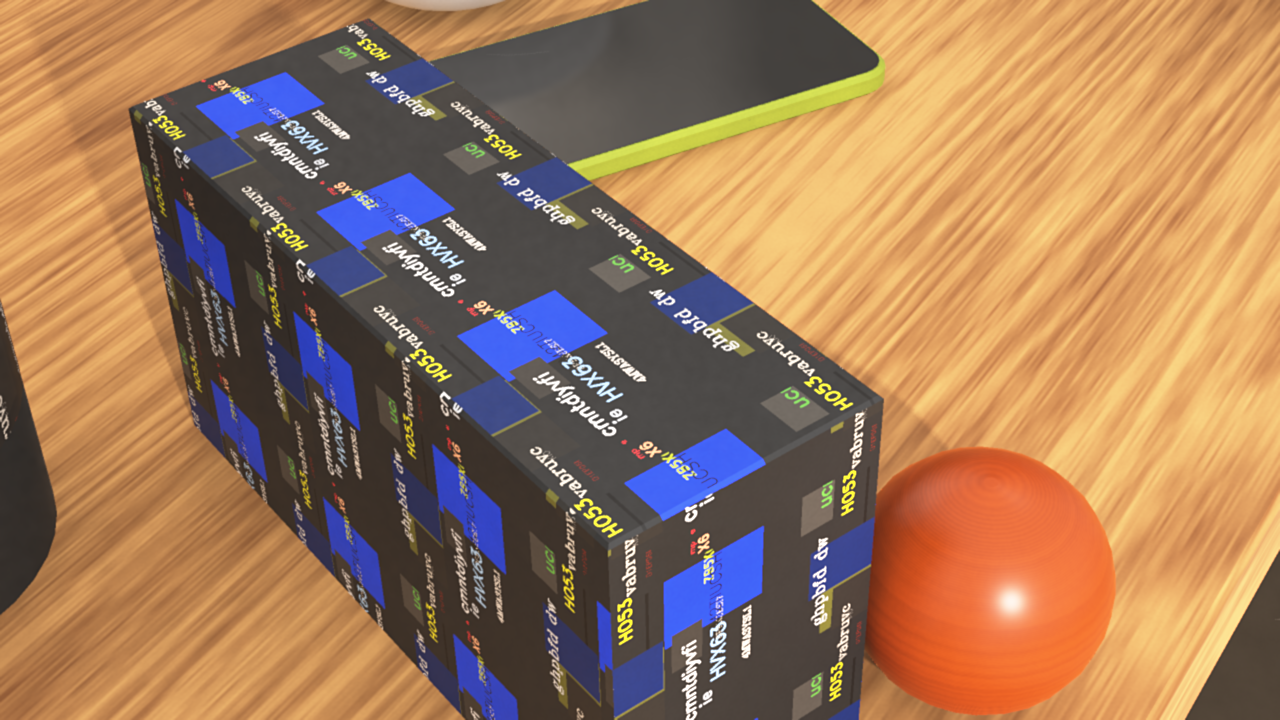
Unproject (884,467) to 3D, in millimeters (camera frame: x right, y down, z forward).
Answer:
(61, 27, 498)

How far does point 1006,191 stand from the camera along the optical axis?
0.59 m

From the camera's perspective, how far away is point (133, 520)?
0.49 m

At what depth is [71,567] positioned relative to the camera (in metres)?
0.48

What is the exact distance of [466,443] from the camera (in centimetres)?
37.3

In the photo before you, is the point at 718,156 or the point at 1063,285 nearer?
the point at 1063,285

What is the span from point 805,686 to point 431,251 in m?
0.12

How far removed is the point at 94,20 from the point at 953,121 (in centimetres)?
28.9

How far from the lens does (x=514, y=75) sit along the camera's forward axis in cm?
62.9

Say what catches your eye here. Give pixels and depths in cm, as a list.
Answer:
- box (508, 400): 37.2 cm
- phone (666, 77): 62.7 cm

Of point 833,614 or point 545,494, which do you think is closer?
point 545,494

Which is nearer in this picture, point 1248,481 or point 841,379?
point 841,379

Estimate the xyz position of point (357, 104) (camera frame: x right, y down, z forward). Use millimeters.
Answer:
(-64, -57, 452)

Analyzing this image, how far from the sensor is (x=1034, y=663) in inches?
15.95

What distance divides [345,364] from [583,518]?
8.3 cm

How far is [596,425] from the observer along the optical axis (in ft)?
1.20

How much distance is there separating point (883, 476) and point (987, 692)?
0.10 meters

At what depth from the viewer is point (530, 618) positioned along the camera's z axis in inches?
15.07
